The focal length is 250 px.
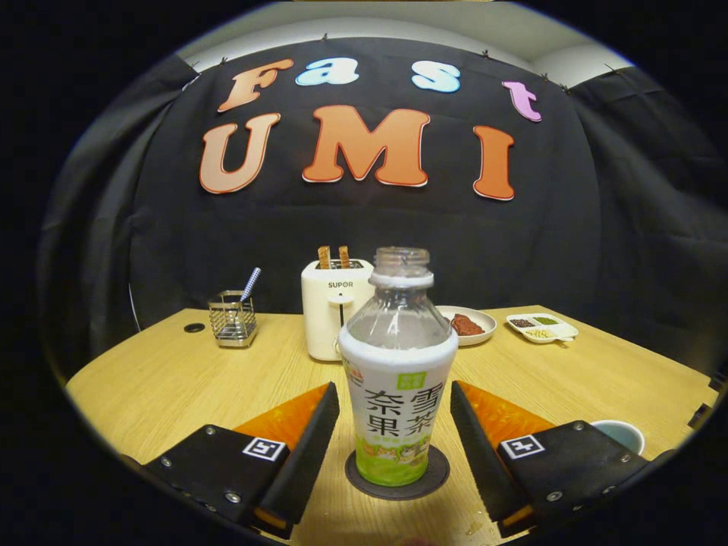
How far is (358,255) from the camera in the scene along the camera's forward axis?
61.2cm

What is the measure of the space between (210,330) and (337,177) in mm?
499

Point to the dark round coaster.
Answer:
(434, 476)

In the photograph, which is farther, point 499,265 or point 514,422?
point 499,265

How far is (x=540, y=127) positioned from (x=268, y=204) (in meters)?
0.999

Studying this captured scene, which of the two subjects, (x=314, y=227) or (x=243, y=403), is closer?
(x=243, y=403)

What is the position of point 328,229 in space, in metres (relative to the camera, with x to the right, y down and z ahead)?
(-0.088, -0.122, 0.597)

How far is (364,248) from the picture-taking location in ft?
1.997

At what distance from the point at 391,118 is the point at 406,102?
0.324ft

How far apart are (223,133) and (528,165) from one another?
98.4cm

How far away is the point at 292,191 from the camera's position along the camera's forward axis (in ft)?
1.897

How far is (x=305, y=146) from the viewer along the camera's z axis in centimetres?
55.8

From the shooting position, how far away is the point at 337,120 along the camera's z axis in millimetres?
547

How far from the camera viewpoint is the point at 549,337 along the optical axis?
374 mm

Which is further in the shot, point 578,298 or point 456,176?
point 578,298

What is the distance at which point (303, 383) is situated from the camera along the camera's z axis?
0.295m

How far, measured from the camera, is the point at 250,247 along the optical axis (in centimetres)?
60.6

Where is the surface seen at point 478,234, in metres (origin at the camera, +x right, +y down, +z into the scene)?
(0.315, -0.126, 0.631)

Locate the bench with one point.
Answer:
[154,380]
